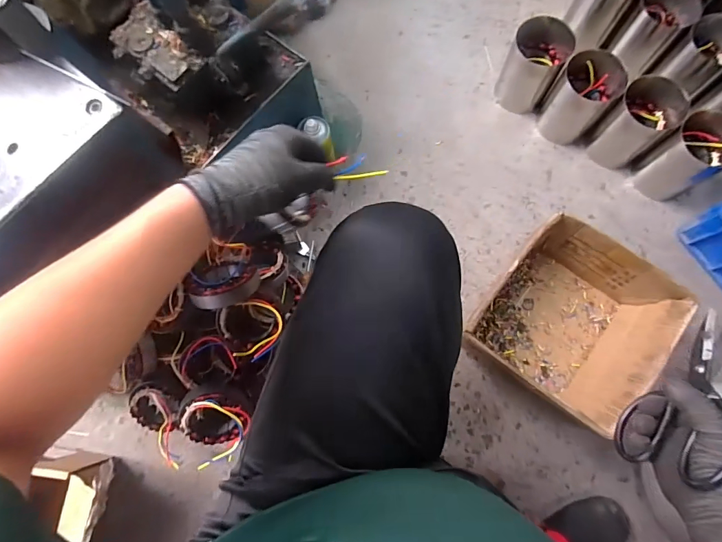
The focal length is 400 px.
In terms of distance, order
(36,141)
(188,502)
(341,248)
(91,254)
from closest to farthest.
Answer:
(91,254), (341,248), (36,141), (188,502)

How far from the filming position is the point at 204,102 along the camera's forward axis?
0.67 m

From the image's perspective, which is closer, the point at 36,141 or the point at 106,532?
the point at 36,141

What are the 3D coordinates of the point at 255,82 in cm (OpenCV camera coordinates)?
(-17.7, -31.6, 67.5)

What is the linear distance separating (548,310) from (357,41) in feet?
2.53

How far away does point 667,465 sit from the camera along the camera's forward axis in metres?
0.39

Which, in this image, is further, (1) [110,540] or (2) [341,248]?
(1) [110,540]

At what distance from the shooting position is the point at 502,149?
0.92 m

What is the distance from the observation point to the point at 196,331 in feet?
2.45

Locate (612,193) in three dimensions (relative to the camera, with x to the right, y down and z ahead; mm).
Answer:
(560, -172, 879)

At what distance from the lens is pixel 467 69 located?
0.97m

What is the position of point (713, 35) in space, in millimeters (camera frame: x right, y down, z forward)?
(737, -492, 816)

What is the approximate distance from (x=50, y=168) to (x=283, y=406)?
1.265ft

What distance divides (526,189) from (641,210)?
24.7cm

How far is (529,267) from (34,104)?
84.7 cm

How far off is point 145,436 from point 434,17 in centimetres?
116.6

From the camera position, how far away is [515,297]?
0.82m

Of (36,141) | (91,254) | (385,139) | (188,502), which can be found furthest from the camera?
(385,139)

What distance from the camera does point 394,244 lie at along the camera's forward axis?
1.205ft

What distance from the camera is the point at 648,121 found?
82.6 cm

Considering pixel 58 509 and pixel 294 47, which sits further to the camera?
pixel 294 47

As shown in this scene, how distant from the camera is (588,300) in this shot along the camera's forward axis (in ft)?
2.69

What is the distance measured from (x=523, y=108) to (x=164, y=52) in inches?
29.77
